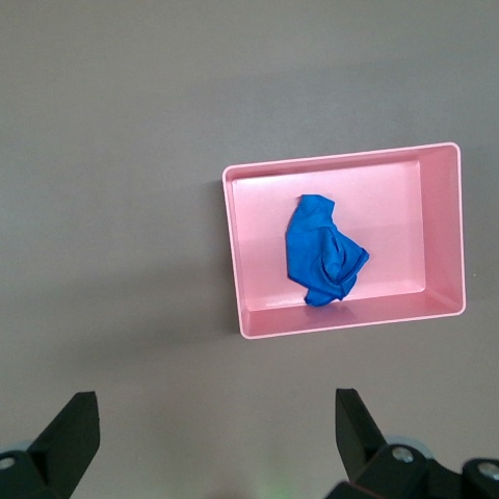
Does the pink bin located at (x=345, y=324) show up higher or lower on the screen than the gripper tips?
higher
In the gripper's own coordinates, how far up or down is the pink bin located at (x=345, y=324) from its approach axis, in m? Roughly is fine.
down by 0.09 m
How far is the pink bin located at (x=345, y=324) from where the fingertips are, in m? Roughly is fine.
0.44 m
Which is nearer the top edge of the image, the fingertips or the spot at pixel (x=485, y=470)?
the fingertips
